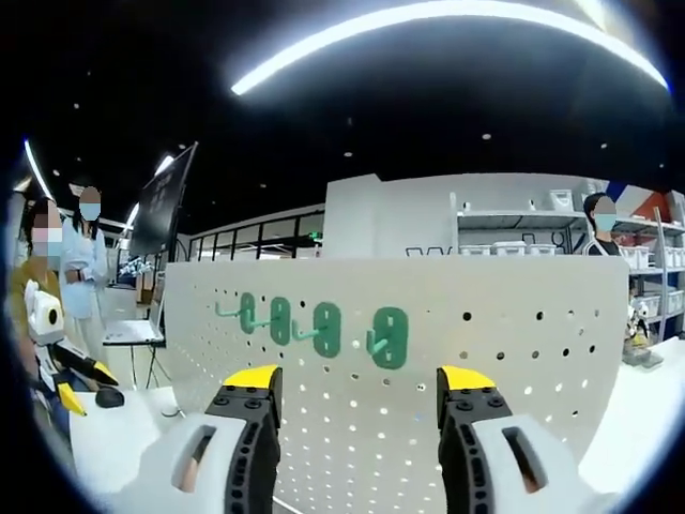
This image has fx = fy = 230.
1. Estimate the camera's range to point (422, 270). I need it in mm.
~148 mm.
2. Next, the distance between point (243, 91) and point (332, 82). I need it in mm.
~785 mm.
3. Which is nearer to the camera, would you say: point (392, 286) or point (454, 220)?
Point (392, 286).
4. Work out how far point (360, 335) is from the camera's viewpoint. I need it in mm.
~161 mm.
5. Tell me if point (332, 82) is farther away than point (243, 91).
Yes.
